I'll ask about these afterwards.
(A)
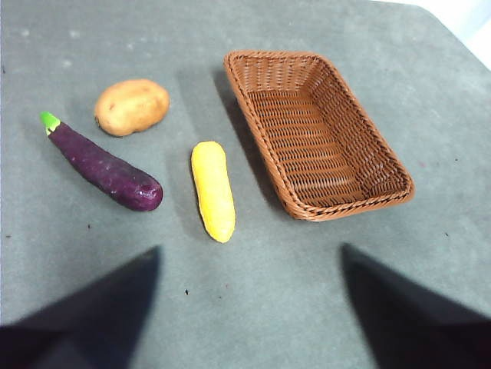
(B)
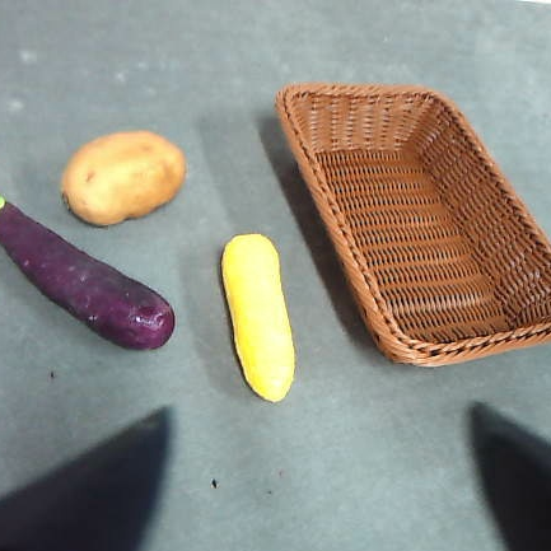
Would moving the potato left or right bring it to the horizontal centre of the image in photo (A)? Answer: right
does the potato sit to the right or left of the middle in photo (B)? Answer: left
